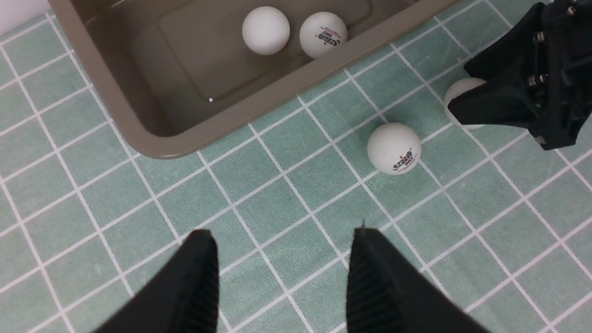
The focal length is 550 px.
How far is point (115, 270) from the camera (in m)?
0.42
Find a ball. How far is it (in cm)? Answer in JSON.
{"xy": [394, 149], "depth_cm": 40.7}
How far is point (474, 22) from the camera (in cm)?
48.8
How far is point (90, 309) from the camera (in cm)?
40.6
